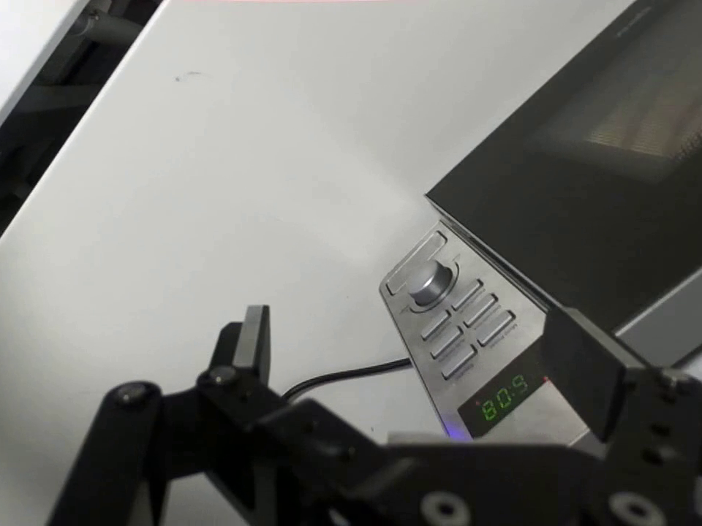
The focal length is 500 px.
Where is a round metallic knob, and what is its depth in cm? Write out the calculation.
Position in the image: (431, 278)
Edge pixels: (411, 296), (448, 268)
Span in the image = √((448 - 411)² + (296 - 268)²) = 46 px
Real span ≈ 3.1 cm
Depth = focal length × real span / span in the image = 500 × 3.1 / 46 = 33.7 cm
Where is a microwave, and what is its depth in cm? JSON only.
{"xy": [606, 207], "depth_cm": 23.2}
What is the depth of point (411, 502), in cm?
7.1
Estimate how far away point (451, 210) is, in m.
0.350
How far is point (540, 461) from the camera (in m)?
0.084
